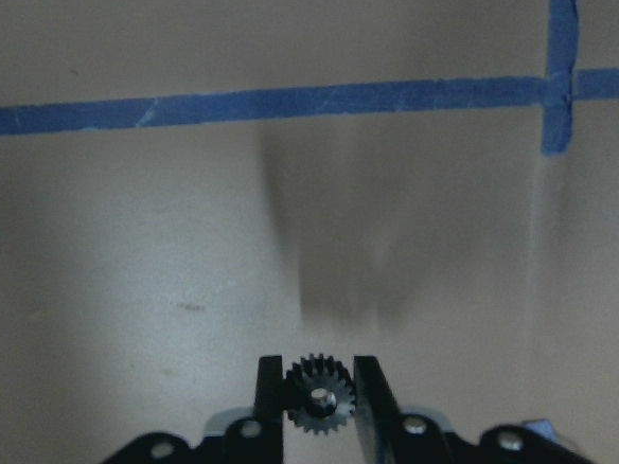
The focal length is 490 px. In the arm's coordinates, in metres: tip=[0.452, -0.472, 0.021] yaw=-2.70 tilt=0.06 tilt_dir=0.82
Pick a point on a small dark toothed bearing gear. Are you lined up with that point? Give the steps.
Small dark toothed bearing gear: pixel (320, 395)
Spot straight below the gripper: (318, 387)
Gap right in the picture: about 0.000 m
Gap up in the picture: about 0.001 m
Picture right, in the arm's axes = (cos(yaw), sin(yaw)) = (cos(-2.70), sin(-2.70)) = (-0.904, -0.427)
Picture up, in the arm's axes = (-sin(yaw), cos(yaw)) = (0.427, -0.904)
Move = gap right * picture right + gap up * picture up = 0.000 * (-0.904, -0.427) + 0.001 * (0.427, -0.904) = (0.000, -0.001) m
Goal = tip + move = (0.452, -0.472) + (0.000, -0.001) = (0.452, -0.473) m
Distance to move = sqrt(0.000^2 + (-0.001)^2) = 0.001 m
Lined up (within 0.02 m)? 0.001 < 0.02, so yes
